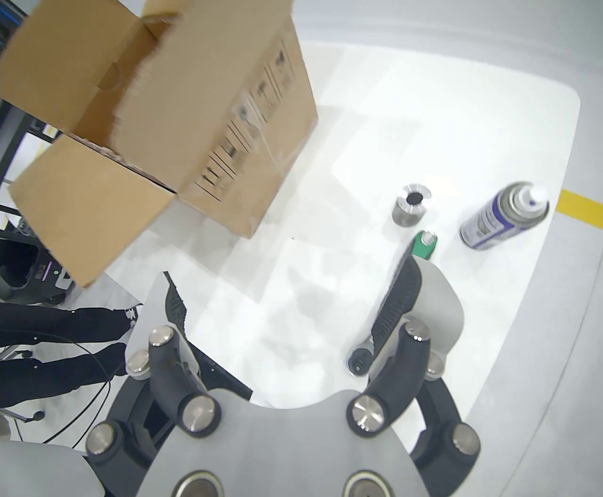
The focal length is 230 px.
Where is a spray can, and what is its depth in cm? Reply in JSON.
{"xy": [520, 206], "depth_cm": 18.2}
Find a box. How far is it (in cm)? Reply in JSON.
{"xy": [191, 102], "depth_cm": 17.8}
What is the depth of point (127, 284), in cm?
44.5
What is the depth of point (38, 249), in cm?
112.5
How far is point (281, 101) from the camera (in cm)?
27.9
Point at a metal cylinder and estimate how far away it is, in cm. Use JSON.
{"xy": [411, 204], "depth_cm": 26.6}
